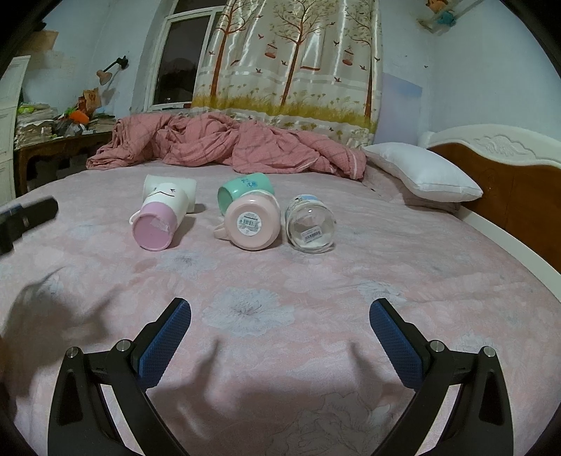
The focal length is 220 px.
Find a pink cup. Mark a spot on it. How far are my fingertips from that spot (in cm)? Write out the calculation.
Where the fingertips would meet: at (282, 296), depth ≈ 12.9 cm
Pink cup: at (252, 223), depth ≈ 29.9 cm
Ahead = object depth − fingertip depth = 29.9 − 12.9 = 17.0 cm
Right of the fingertips ≈ -4.0 cm
Down from the fingertips ≈ -5.6 cm
Distance = √(ahead² + right² + down²) = √(17.0² + (-4.0)² + (-5.6)²) = 18.3 cm
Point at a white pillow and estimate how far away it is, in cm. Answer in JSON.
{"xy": [424, 174], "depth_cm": 64.7}
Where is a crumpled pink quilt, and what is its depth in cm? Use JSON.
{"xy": [224, 144], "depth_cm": 97.3}
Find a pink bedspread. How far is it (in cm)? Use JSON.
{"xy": [245, 351], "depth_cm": 14.7}
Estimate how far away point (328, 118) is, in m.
1.122
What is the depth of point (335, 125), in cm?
114.4
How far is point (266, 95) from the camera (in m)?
1.126
